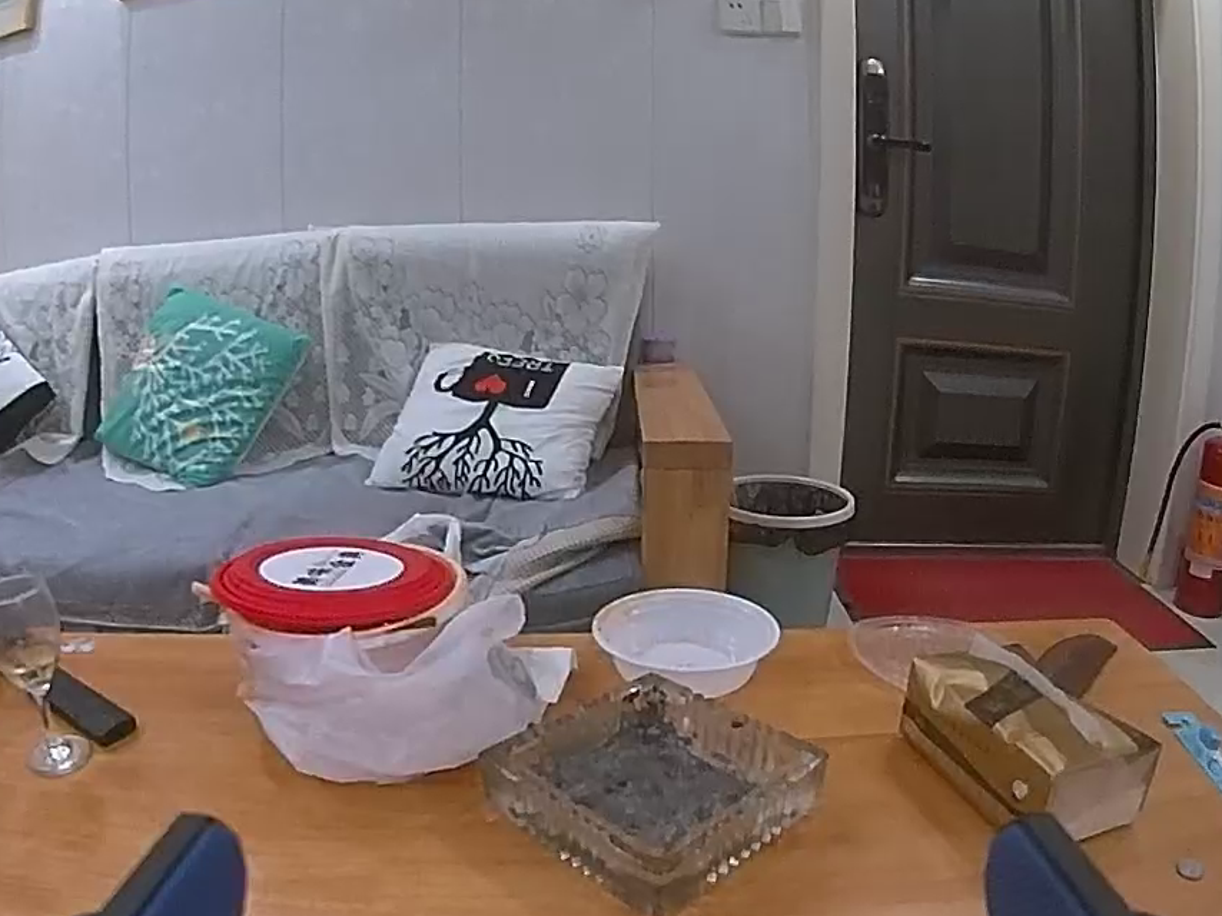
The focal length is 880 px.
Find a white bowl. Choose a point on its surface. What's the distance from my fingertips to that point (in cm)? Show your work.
Where the fingertips would meet: pixel (616, 790), depth ≈ 13.1 cm
White bowl: pixel (684, 640), depth ≈ 72.0 cm
Ahead = object depth - fingertip depth = 72.0 - 13.1 = 58.9 cm
Right of the fingertips ≈ 5.5 cm
Down from the fingertips ≈ 2.9 cm
Total distance = sqrt(ahead^2 + right^2 + down^2) = sqrt(58.9^2 + 5.5^2 + 2.9^2) = 59.2 cm
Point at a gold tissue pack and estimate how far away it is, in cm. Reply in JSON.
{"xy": [1023, 740], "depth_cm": 46.7}
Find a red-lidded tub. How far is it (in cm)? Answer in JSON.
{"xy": [344, 600], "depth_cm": 53.3}
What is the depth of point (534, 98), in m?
1.632
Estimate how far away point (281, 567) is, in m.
0.577
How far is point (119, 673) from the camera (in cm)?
65.9
